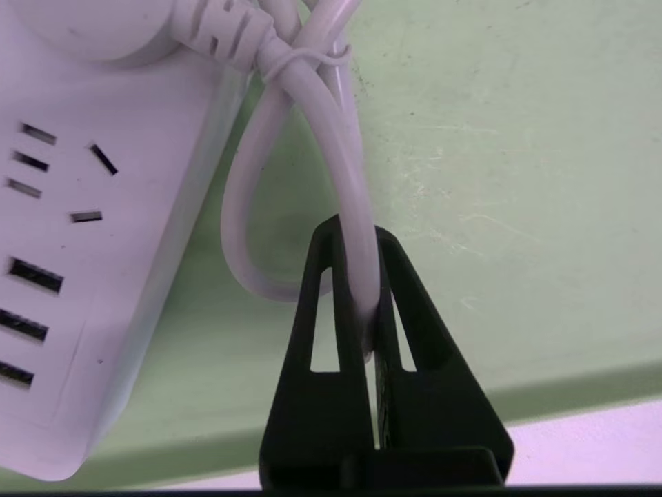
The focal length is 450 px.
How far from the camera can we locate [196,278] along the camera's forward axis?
0.456ft

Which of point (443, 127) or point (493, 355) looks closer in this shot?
point (443, 127)

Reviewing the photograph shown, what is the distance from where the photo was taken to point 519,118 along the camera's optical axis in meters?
0.139

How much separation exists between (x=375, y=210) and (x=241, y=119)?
49 millimetres

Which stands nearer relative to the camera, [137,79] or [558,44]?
[137,79]

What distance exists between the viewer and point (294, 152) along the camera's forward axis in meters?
0.132

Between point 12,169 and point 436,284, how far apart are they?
0.425ft

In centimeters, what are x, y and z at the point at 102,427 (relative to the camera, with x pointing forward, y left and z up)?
(12.7, 6.7, -5.2)

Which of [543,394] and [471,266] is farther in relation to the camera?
[543,394]

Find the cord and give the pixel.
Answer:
[354, 186]

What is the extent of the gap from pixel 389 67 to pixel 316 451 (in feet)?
0.337

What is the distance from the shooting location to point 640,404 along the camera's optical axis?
0.612 feet

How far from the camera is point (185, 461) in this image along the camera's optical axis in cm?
15.7

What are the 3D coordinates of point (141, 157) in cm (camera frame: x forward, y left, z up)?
(11.4, 4.9, 2.4)

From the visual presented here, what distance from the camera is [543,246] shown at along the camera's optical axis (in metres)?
0.154

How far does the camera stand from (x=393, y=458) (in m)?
0.073

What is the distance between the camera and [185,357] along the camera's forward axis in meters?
0.148

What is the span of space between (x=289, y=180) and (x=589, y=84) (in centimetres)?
9.7
